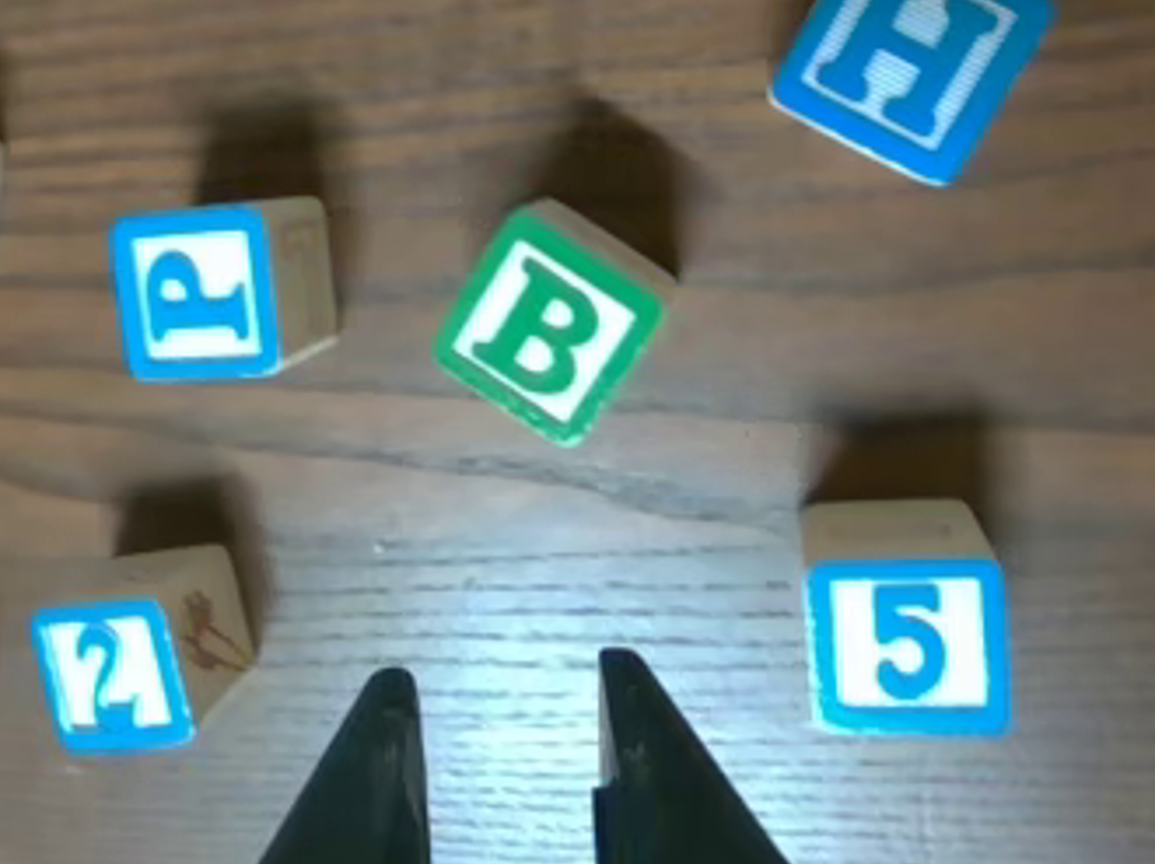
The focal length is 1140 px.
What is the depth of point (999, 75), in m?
0.164
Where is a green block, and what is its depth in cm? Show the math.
Location: (561, 309)
Edge pixels: (477, 272), (631, 369)
Size in pixels = √((631 − 477)² + (369 − 272)²) = 182 px
Physical size ≈ 3.0 cm
Distance from the camera = focal length × physical size / size in pixels = 1140 × 3.0 / 182 = 18.8 cm
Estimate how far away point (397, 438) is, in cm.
22.9
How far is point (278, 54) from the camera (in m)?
0.221
